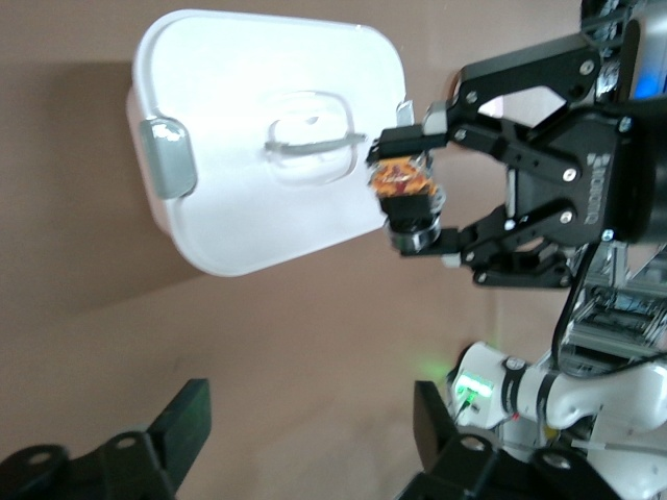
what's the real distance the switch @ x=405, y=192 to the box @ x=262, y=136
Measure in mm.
around 186mm
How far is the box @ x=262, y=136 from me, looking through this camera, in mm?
around 391mm
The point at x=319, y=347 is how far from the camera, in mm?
around 673mm
